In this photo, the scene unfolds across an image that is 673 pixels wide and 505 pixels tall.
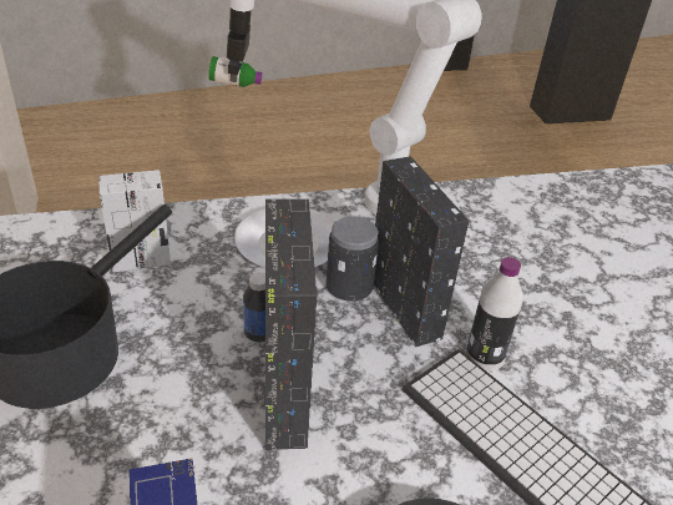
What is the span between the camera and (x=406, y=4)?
3.921 ft

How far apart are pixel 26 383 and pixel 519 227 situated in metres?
0.961

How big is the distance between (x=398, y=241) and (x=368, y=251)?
59 millimetres

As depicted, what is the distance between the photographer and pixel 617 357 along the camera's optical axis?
1185mm

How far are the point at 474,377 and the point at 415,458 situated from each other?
175 millimetres

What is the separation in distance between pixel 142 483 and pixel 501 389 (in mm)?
588

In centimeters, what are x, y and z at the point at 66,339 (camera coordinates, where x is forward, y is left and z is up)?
(113.7, 43.0, -13.9)

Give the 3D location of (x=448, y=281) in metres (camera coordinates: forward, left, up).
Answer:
(1.099, -0.175, -0.045)

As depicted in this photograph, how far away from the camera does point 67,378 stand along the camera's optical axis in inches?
40.06

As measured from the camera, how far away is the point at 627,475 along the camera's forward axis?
1.006 meters

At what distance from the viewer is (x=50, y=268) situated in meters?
1.119

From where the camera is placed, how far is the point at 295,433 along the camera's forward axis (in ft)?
3.232

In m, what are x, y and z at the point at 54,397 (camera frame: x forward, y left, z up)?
(1.028, 0.406, -0.208)

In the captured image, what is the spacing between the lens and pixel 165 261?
1.288 m

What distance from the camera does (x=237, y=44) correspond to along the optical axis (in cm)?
159.5

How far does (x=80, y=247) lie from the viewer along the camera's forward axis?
1.319 metres
